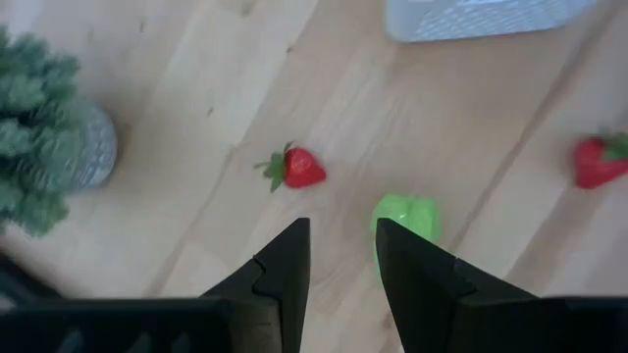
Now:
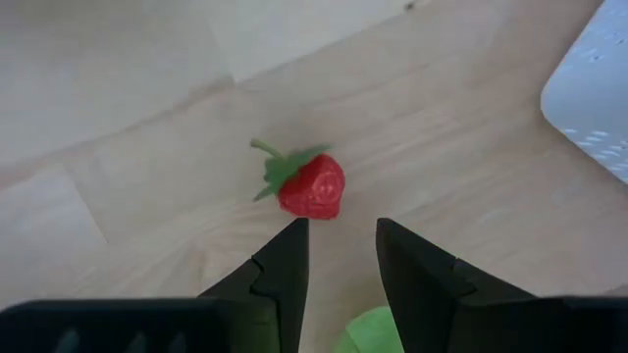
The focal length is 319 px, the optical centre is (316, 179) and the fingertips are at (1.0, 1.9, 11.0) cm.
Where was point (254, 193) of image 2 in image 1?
[268, 188]
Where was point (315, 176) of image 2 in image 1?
[290, 161]
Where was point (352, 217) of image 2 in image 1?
[336, 172]
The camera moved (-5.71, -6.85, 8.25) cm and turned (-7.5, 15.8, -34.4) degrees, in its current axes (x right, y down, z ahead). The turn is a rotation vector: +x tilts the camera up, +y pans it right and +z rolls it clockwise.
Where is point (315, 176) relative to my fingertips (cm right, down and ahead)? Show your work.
Match in image 1: (290, 161)
Lens distortion: small
Corrected for the turn = (290, 161) rotated by (7.5, -15.8, 34.4) degrees = (230, 79)
Shift in y = 79 − 176 = -97 px
Pixels from centre = 79 − 179 = -100 px
Depth = (focal length × move down − pixels from centre × move ahead) / shift = (319 × (-6.85) − (-100) × 8.25) / (-97) = (-2185.15 − (-825)) / (-97) = -1360.15 / (-97) = 14.0 cm
Right of the camera = (x − centre x) × depth / focal length = (315 − 316) × 14.0 / 319 = 0.0 cm
Down from the camera = (y − centre y) × depth / focal length = (176 − 179) × 14.0 / 319 = -0.1 cm
Offset = (right, down, depth) − fingertips = (0.0, -0.1, 14.0) − (1.0, 1.9, 11.0) = (-1.0, -2.0, 3.0) cm
Between the fingers? no
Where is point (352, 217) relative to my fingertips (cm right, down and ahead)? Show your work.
Match in image 1: (336, 172)
Lens distortion: small
Corrected for the turn = (336, 172) rotated by (7.5, -15.8, 34.4) degrees = (265, 118)
Shift in y = 118 − 217 = -99 px
Pixels from centre = 118 − 179 = -61 px
Depth = (focal length × move down − pixels from centre × move ahead) / shift = (319 × (-6.85) − (-61) × 8.25) / (-99) = (-2185.15 − (-503.25)) / (-99) = -1681.9 / (-99) = 17.0 cm
Right of the camera = (x − centre x) × depth / focal length = (352 − 316) × 17.0 / 319 = 1.9 cm
Down from the camera = (y − centre y) × depth / focal length = (217 − 179) × 17.0 / 319 = 2.0 cm
Offset = (right, down, depth) − fingertips = (1.9, 2.0, 17.0) − (1.0, 1.9, 11.0) = (0.9, 0.1, 6.0) cm
Between the fingers? no
